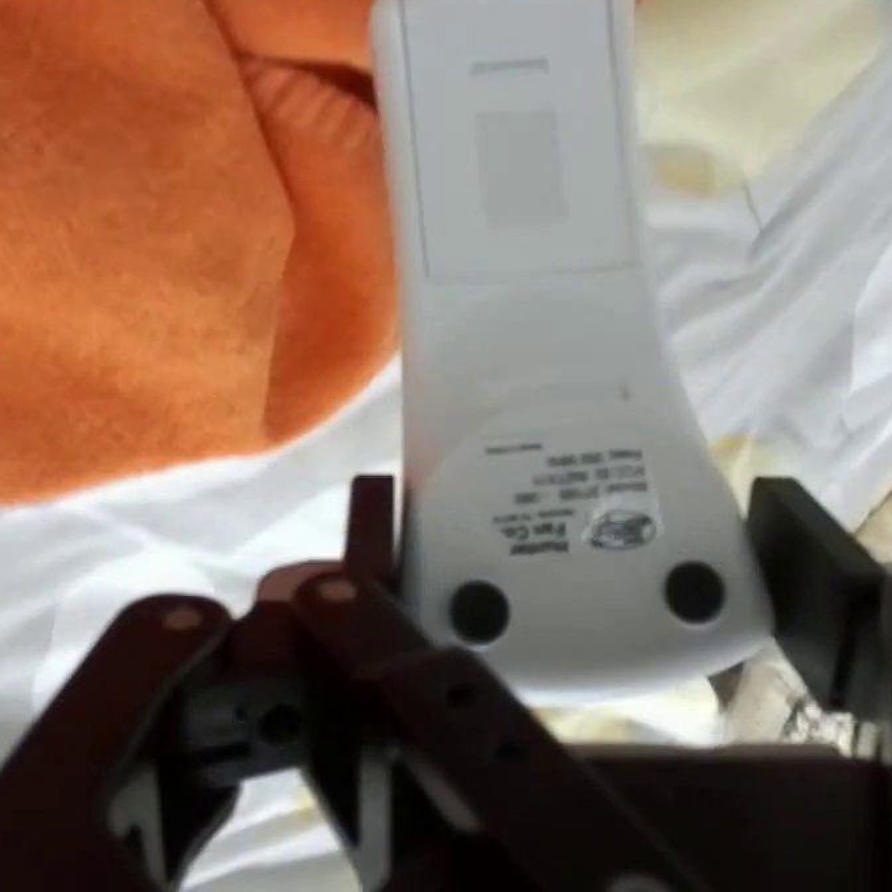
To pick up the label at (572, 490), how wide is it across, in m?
0.016 metres
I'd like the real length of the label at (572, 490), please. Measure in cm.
2.4 centimetres
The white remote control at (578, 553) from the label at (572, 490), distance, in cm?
1.0 centimetres
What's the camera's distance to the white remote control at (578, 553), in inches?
5.7 inches
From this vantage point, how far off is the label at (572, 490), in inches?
5.8 inches
